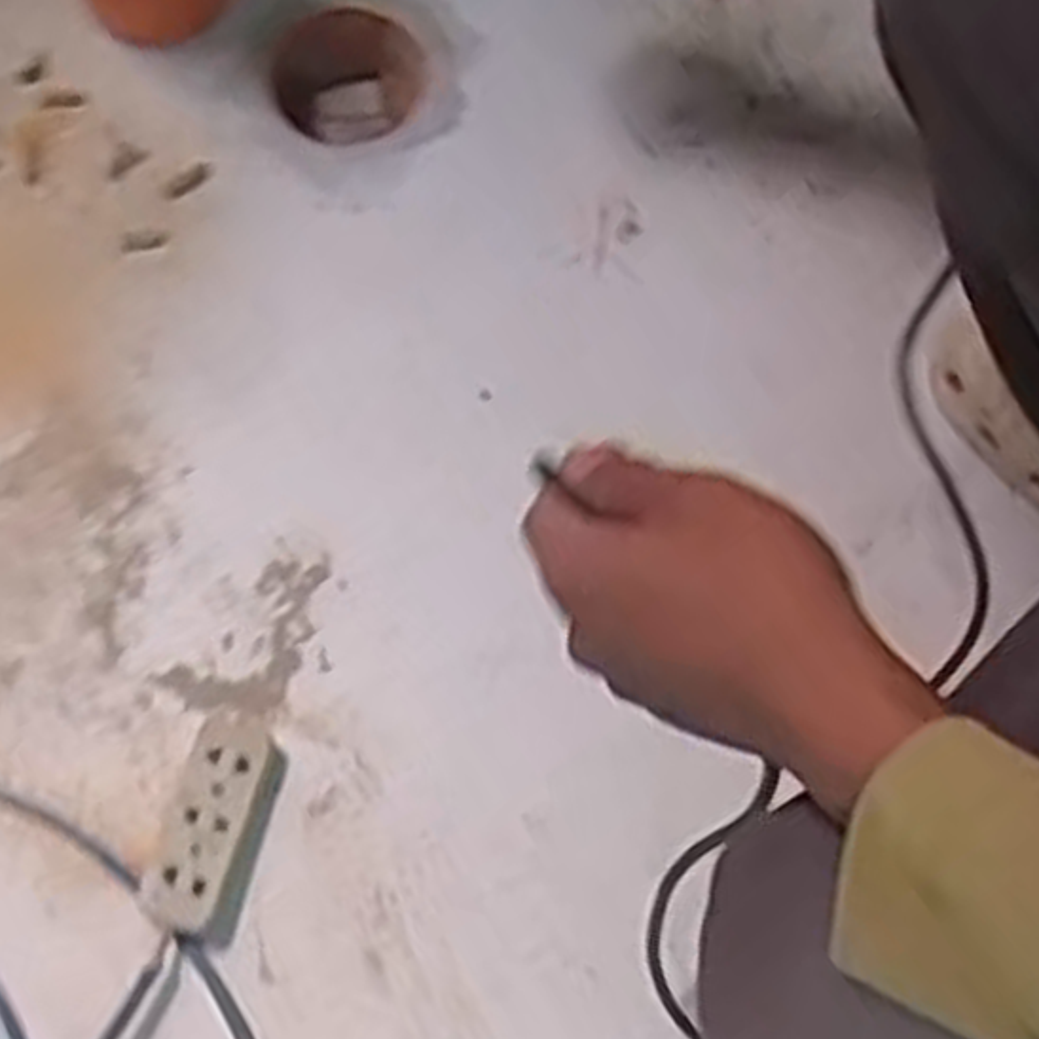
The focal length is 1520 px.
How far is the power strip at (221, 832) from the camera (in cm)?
81.7
